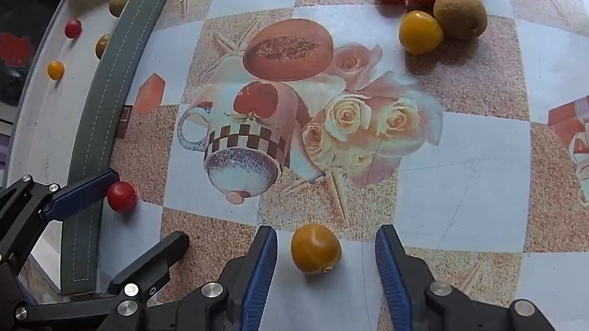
<question>Could you tell me the width of the small orange tomato? A rough figure will do.</question>
<answer>2 cm.</answer>
<question>How far into the scene is the brown fruit, counting from the camera?
(a) 24 cm
(b) 12 cm</question>
<answer>b</answer>
<question>How far is it from the small orange tomato at (x=316, y=248) over to the brown fruit at (x=458, y=14)?
(a) 12 cm
(b) 6 cm</question>
<answer>a</answer>
<question>What's the camera depth reading for the small orange tomato?
(a) 12 cm
(b) 16 cm</question>
<answer>a</answer>
